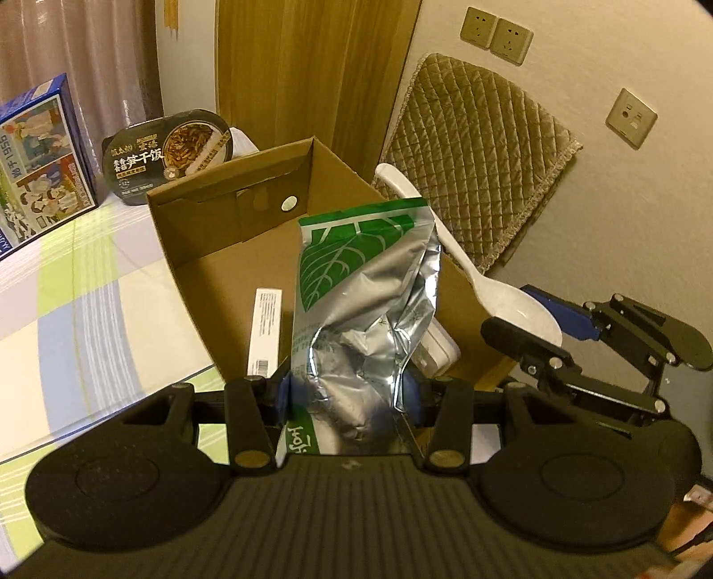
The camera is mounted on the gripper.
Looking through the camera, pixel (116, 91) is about 88.7 cm away.
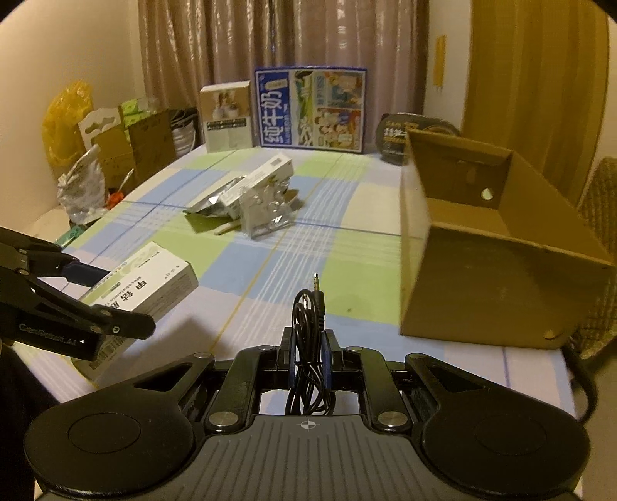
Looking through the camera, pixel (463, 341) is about 25.7 cm away.
